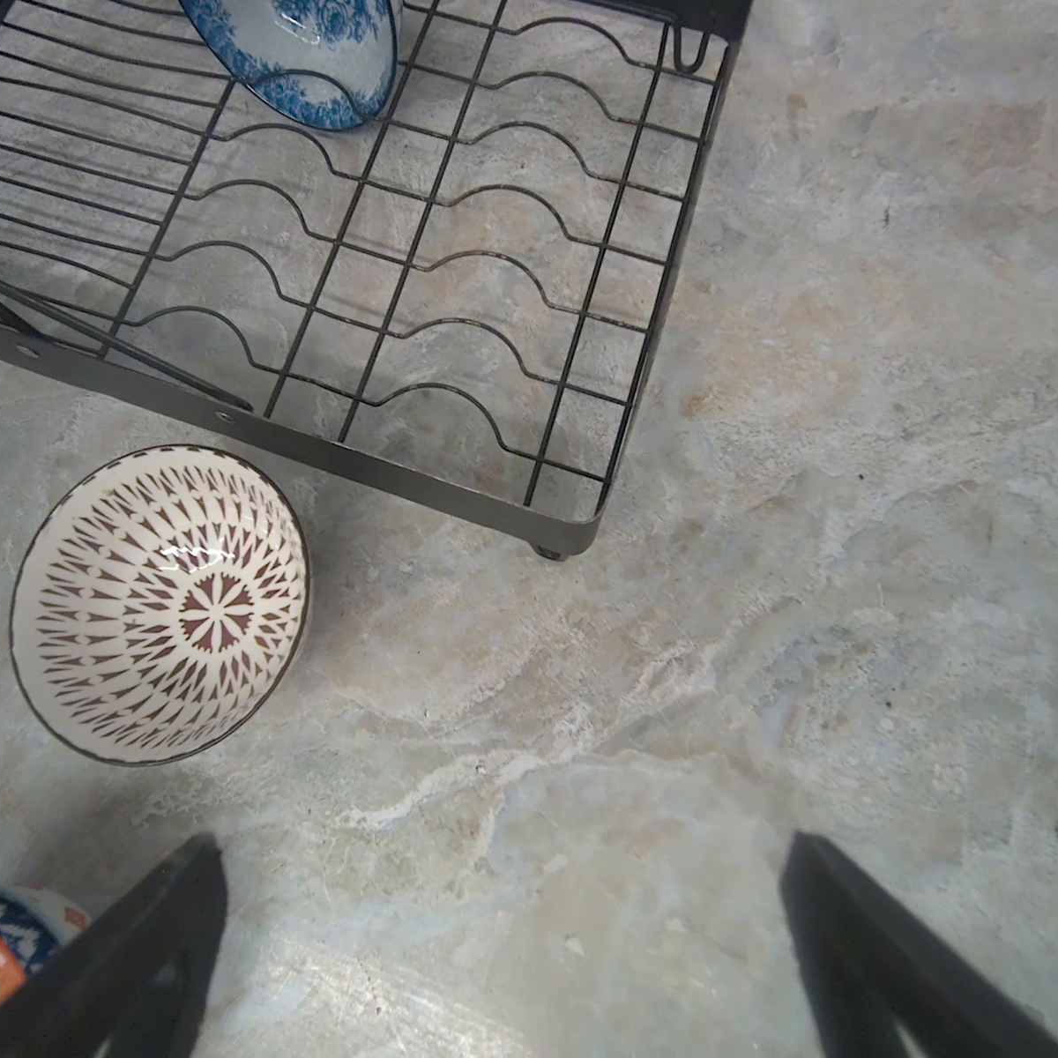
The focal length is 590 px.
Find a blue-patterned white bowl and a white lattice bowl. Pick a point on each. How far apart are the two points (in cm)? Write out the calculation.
Blue-patterned white bowl: at (313, 53), depth ≈ 31.9 cm
White lattice bowl: at (160, 604), depth ≈ 26.7 cm
Difference across the image ≈ 27.7 cm
Depth difference = 31.9 - 26.7 = 5.2 cm
Straight-line distance = √(difference across the image² + depth difference²) = √(27.7² + 5.2²) = 28.2 cm
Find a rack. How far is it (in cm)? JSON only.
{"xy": [389, 295], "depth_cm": 30.6}
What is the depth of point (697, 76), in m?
0.314
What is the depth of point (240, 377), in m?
0.301
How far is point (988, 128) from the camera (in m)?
0.322
